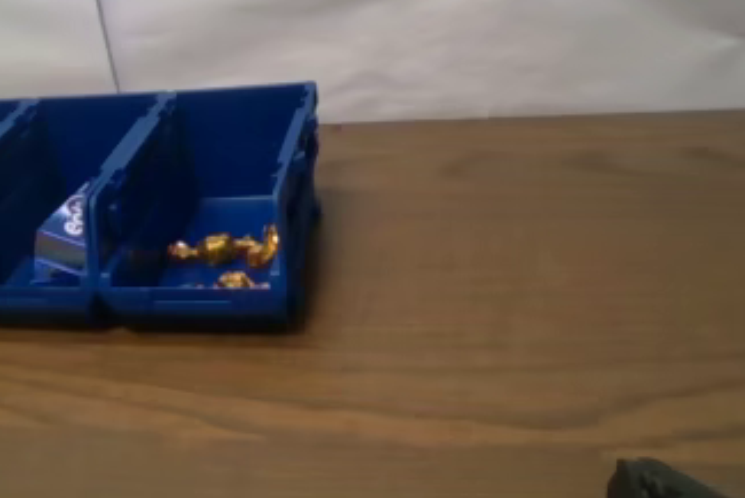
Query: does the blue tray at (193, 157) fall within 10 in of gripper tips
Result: No
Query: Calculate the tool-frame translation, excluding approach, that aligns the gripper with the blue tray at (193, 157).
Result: Left by 2.2 in, down by 4.8 in
